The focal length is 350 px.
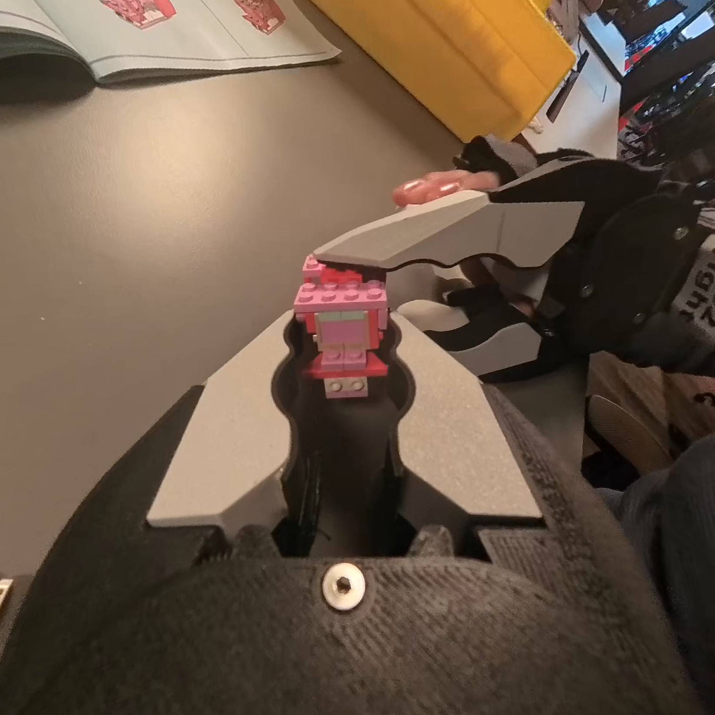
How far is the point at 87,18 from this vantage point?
0.153 meters

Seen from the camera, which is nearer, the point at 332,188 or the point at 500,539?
the point at 500,539

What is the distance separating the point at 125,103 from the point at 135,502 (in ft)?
0.596

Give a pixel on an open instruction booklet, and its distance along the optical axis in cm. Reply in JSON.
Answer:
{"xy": [135, 11], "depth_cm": 17.2}

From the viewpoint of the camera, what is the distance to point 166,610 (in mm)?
47

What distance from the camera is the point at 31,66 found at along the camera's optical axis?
13.5cm

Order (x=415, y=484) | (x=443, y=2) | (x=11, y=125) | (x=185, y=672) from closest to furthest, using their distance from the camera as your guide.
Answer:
(x=185, y=672) < (x=415, y=484) < (x=11, y=125) < (x=443, y=2)

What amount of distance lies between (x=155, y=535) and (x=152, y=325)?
91 millimetres

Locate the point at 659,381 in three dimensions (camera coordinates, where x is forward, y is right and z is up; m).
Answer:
(2.349, 1.970, -0.152)

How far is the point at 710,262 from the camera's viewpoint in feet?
0.482

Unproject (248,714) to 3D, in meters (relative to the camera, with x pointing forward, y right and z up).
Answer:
(0.040, -0.012, -0.040)

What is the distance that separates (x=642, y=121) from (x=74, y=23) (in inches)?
236.98

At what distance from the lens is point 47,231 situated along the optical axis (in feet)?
0.390

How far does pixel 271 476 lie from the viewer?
0.228 ft

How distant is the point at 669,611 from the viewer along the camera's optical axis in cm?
22.7

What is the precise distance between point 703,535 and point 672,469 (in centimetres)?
6.7

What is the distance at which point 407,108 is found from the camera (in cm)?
30.9

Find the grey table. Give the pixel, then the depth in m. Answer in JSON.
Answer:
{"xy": [112, 249], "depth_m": 0.129}

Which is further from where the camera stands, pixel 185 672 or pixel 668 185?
pixel 668 185
